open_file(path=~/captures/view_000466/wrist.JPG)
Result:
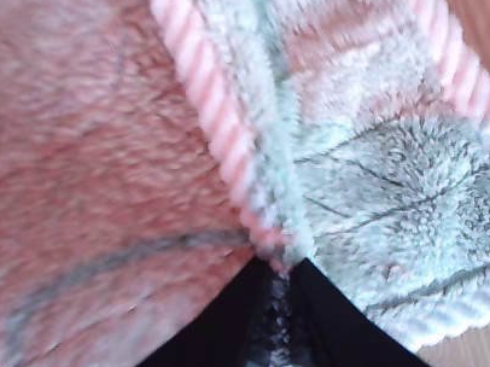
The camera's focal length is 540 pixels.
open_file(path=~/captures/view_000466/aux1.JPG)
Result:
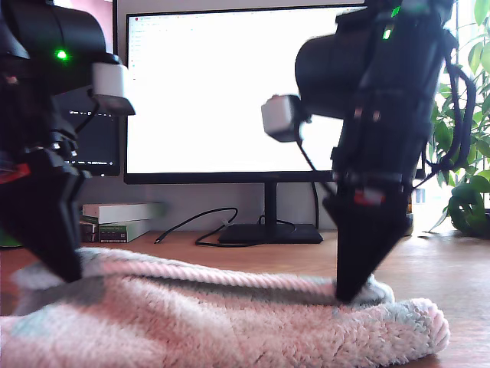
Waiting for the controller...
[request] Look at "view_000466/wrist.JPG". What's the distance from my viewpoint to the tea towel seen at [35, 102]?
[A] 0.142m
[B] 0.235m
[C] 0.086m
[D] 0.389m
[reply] [A]
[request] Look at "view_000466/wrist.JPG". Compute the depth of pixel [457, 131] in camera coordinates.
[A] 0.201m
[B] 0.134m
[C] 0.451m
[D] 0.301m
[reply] [B]
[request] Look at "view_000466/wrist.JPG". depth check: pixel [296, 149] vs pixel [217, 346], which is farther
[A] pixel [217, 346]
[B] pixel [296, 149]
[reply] [B]
